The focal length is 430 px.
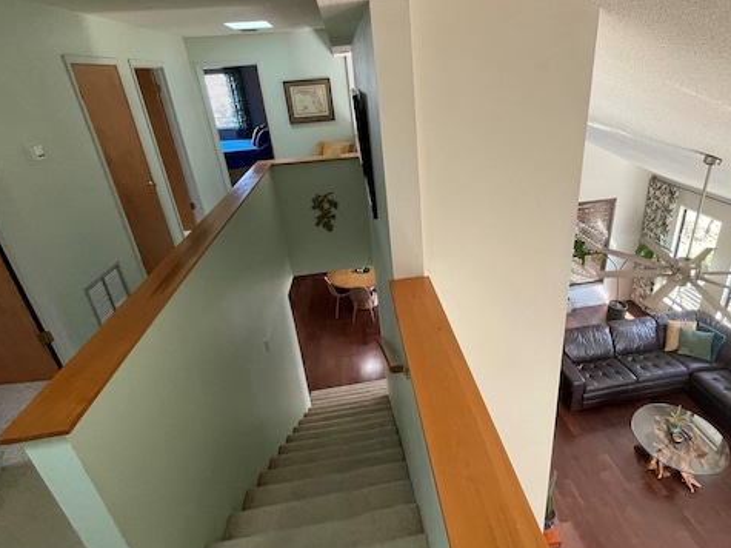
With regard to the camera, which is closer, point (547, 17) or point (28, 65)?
point (547, 17)

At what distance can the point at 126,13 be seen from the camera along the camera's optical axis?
3.27m

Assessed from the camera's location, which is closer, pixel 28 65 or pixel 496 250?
pixel 496 250

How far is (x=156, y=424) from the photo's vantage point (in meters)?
1.48

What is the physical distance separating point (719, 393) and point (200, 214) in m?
6.41

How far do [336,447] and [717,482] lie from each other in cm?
396

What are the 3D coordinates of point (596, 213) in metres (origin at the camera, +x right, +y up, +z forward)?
(4.04, 1.07, 7.00)

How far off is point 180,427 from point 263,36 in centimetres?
547

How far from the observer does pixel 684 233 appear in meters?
6.28

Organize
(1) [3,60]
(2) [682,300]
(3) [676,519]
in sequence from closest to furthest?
(1) [3,60] < (3) [676,519] < (2) [682,300]

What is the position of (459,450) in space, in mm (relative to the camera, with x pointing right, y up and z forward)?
(219, -398, 986)

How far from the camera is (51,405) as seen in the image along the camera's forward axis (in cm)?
114

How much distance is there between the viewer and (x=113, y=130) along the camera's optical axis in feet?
11.6

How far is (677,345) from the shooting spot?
5359 millimetres

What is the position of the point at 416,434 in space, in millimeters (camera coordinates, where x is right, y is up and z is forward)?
(182, -543, 1487)

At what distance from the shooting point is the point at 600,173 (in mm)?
6708

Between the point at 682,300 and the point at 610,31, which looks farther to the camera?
the point at 682,300

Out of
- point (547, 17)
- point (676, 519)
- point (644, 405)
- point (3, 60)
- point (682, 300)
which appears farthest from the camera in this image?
point (682, 300)

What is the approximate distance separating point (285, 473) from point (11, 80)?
267 cm

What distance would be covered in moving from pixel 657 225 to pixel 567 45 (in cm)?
663

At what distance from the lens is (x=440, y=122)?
1592 millimetres

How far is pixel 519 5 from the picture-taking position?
143 centimetres

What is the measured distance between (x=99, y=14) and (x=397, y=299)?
330 centimetres
